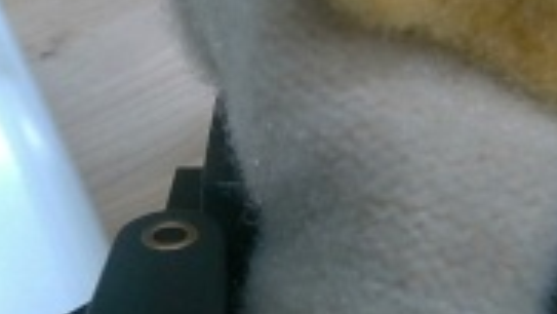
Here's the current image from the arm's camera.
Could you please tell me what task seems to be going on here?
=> Possibly picking up something soft
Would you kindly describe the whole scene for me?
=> A soft, fuzzy item in pale grey, with a golden-yellow area at the top, fills much of the view. Beside it are dark mechanical-looking parts, one with a metal-rimmed hole. A light wood-grain surface and a pale bluish-white shape can be seen on the left.
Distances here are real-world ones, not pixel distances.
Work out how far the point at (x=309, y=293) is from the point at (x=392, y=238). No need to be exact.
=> 0.01 m
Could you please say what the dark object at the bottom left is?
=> Likely part of the gripper
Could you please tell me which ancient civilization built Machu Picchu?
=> Machu Picchu was built by the Inca.
